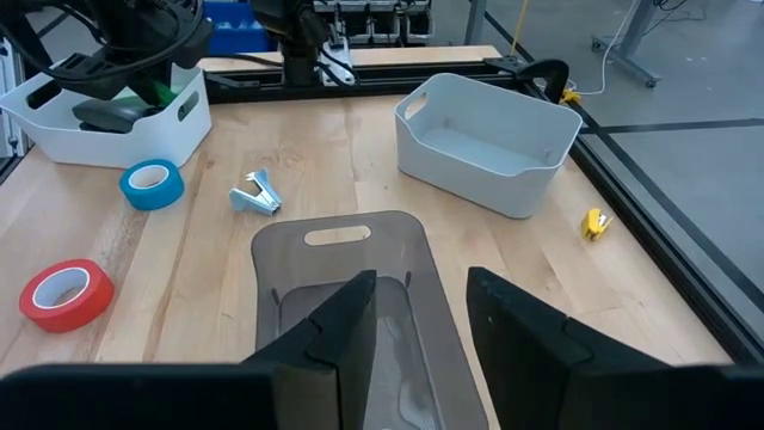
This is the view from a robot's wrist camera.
**Question:** What is the projected distance from the fingertips to the blue tape along the approach direction? Reply in plain English.
**Answer:** The blue tape: 31.3 cm.

**Question:** How far is the blue tape laterally from where the fingertips are? Reply in plain English.
**Answer:** Probably 26.8 cm to the left.

**Question:** Given the gripper's current pointing direction, how far ahead of the fingertips is the small yellow stapler? Reply in plain English.
**Answer:** Roughly 29.8 cm.

**Question:** Is the gripper currently to the right of the small yellow stapler, so that it must move left? (Y/N)
**Answer:** N

